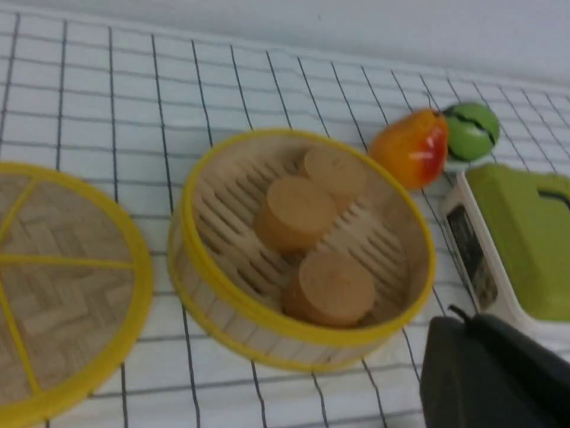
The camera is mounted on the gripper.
> Estimate the camera's range to the point at (517, 183). Reply in plain English.
I'd estimate 0.546 m.
> Estimate the camera's range to the point at (62, 27). Reply in plain English.
I'd estimate 0.573 m.
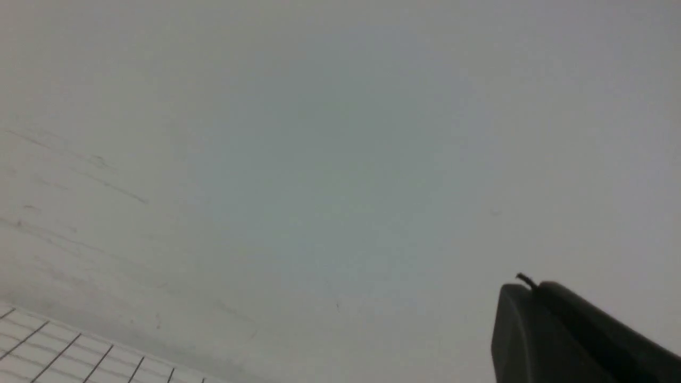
> Estimate the camera's range to the point at (54, 219). Reply in plain English.
I'd estimate 0.621 m.
> Estimate the camera's range to the point at (19, 48). Reply in plain English.
I'd estimate 0.563 m.
